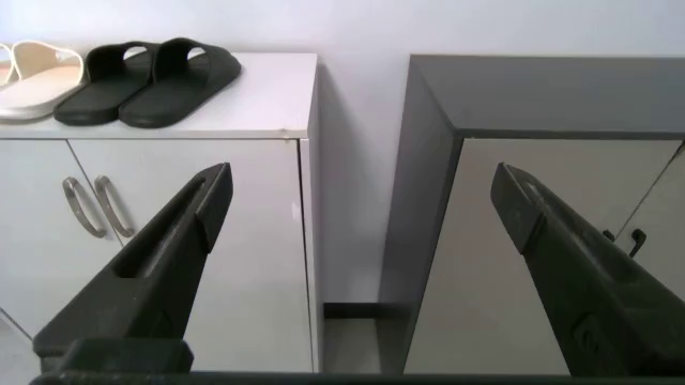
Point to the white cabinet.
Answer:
(257, 246)

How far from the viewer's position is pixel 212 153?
1.455ft

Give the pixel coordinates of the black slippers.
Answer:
(150, 79)
